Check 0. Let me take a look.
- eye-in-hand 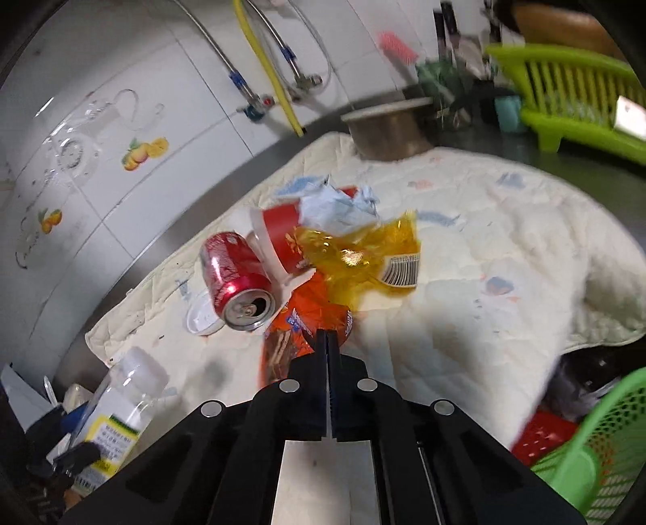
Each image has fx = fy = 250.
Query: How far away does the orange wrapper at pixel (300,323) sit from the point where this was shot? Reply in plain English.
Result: I'd estimate 17.1 cm.
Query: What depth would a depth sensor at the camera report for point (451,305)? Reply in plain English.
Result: The depth is 16.7 cm.
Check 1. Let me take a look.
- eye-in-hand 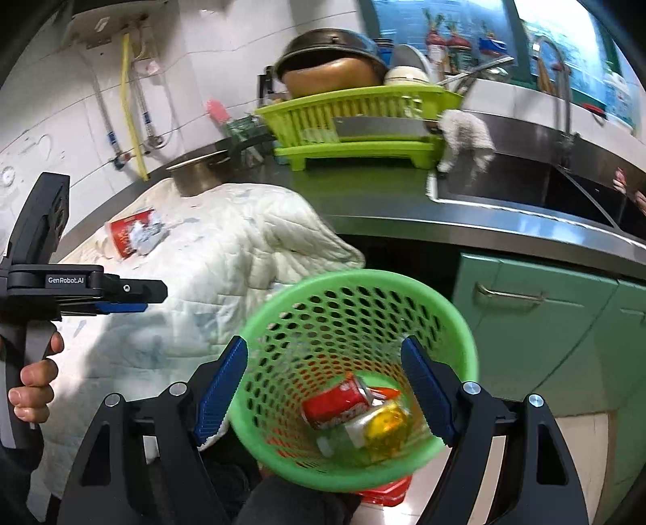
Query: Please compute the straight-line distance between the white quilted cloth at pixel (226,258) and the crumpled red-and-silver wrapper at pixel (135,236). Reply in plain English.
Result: They're about 20.9 cm apart.
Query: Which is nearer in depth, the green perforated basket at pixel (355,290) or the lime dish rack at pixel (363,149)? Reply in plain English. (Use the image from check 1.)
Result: Looks like the green perforated basket.
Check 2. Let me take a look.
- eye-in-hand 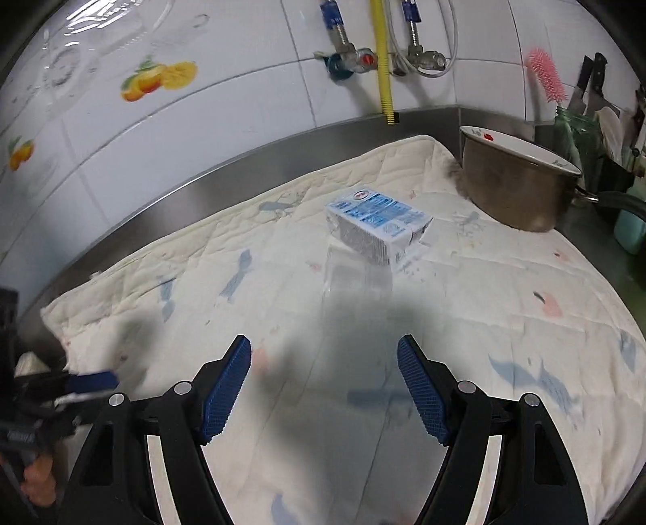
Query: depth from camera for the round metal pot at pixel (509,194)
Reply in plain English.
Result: Roughly 22.4 cm from the viewpoint.
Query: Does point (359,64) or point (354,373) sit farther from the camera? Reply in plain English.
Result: Probably point (359,64).
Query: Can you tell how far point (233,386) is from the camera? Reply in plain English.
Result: It's about 9.0 cm away.
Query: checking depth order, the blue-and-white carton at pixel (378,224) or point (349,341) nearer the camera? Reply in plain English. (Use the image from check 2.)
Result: That's point (349,341).
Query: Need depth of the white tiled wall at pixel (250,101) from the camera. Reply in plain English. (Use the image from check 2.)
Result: Estimated at 25.3 cm.
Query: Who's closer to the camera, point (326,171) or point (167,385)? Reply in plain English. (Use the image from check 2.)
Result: The nearer one is point (167,385).
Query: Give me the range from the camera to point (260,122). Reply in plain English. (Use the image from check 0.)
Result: Depth: 45.9 cm.
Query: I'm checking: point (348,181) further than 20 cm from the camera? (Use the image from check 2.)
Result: yes
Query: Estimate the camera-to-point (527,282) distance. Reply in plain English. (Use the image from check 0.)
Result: 14.0 cm.
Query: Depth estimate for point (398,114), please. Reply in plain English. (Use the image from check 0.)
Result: Point (398,114) sits about 33.5 cm away.
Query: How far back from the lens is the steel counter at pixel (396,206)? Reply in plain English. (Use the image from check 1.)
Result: Approximately 34.6 cm.
